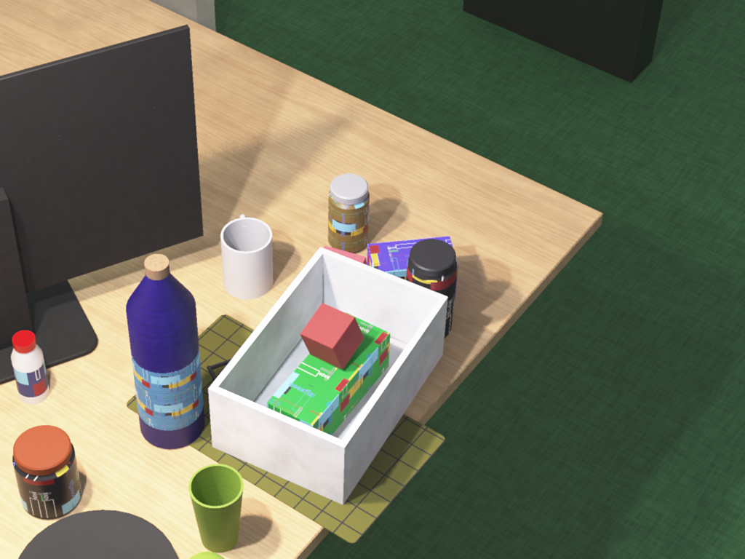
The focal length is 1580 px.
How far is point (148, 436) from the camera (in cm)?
212.7
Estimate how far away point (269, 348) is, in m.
2.17
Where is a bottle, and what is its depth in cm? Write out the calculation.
Location: (165, 357)
Opposite edges: (131, 354), (198, 348)
Size in pixels = √((198 - 131)² + (354 - 348)²) = 67 px
Real size ≈ 8.6 cm
Distance from the camera = focal length × real size / size in pixels = 1580 × 8.6 / 67 = 202.8 cm
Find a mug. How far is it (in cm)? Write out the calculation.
Location: (246, 258)
Opposite edges: (245, 215), (248, 298)
Size in pixels = √((248 - 245)² + (298 - 215)²) = 83 px
Real size ≈ 12.2 cm
Distance from the camera = focal length × real size / size in pixels = 1580 × 12.2 / 83 = 232.2 cm
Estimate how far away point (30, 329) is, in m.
2.24
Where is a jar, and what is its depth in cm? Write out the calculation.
Location: (46, 472)
Opposite edges: (38, 426), (54, 516)
Size in pixels = √((54 - 38)² + (516 - 426)²) = 91 px
Real size ≈ 12.0 cm
Distance from the camera = focal length × real size / size in pixels = 1580 × 12.0 / 91 = 208.4 cm
